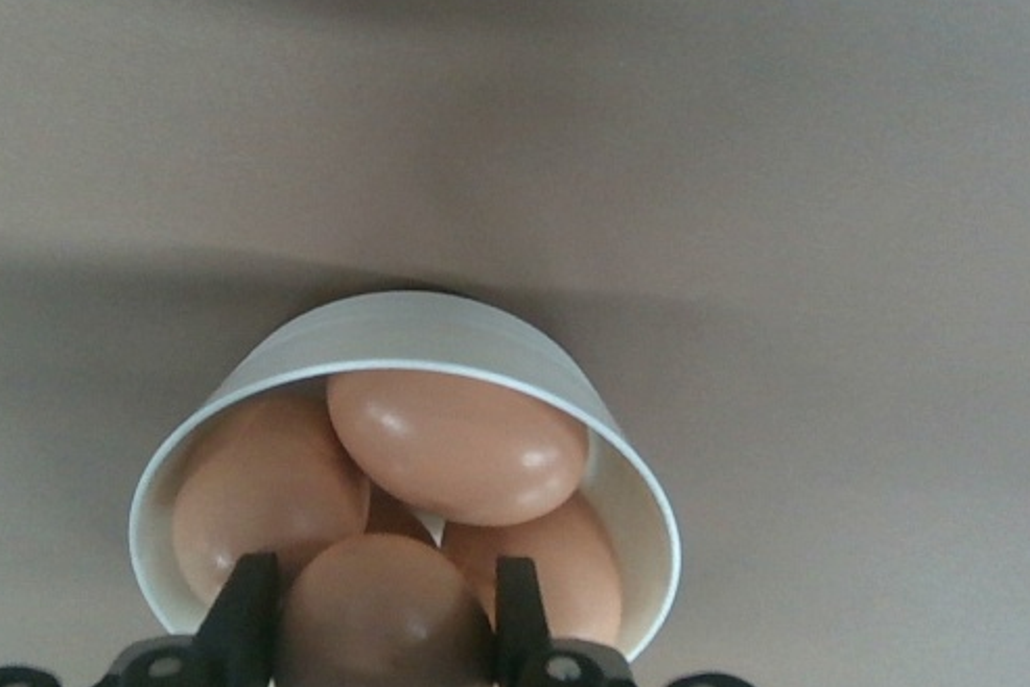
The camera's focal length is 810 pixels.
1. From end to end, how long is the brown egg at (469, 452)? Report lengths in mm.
53 millimeters
